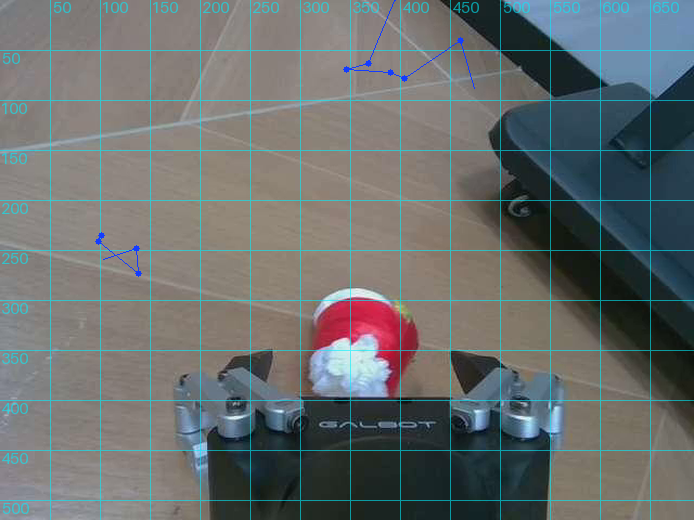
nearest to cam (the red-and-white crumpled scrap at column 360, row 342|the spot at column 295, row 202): The red-and-white crumpled scrap at column 360, row 342
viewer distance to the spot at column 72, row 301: 8.1 inches
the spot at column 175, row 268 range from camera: 9.4 inches
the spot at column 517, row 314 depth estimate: 13.2 inches
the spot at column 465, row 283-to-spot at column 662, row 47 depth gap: 10.1 inches
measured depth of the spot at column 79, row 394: 7.3 inches
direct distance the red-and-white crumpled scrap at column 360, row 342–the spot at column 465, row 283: 6.5 inches
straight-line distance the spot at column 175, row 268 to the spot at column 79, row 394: 3.2 inches
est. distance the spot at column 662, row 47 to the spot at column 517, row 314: 20.7 inches
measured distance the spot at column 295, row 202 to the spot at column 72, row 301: 6.1 inches
